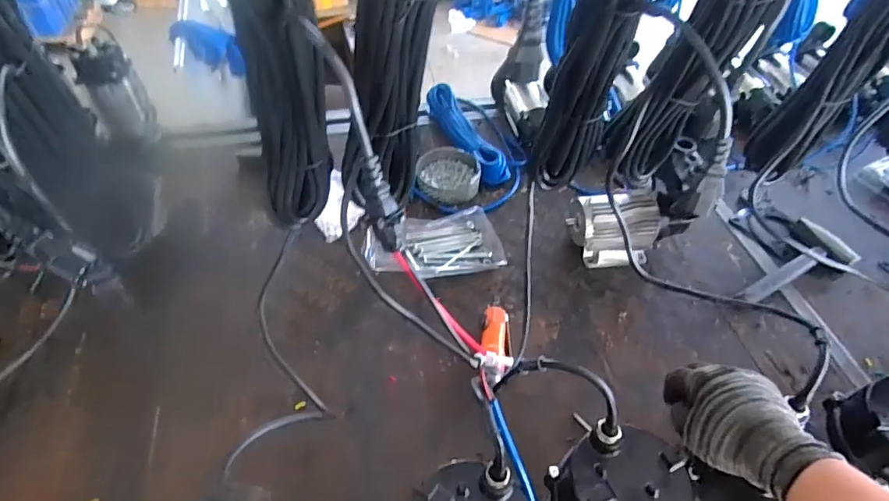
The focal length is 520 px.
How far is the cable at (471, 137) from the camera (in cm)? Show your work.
Endpoints: (429, 89), (504, 183)
Real size ≈ 27.7 cm
Size in pixels = √((504 − 429)² + (183 − 89)²) = 120 px
Distance = focal length × real size ÷ size in pixels = 520 × 27.7 ÷ 120 = 120.0 cm
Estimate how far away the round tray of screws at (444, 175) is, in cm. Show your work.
Endpoints: (415, 175), (481, 175)
Real size ≈ 14.0 cm
Size in pixels = 481 − 415 = 66 px
Distance = focal length × real size ÷ size in pixels = 520 × 14.0 ÷ 66 = 110.3 cm
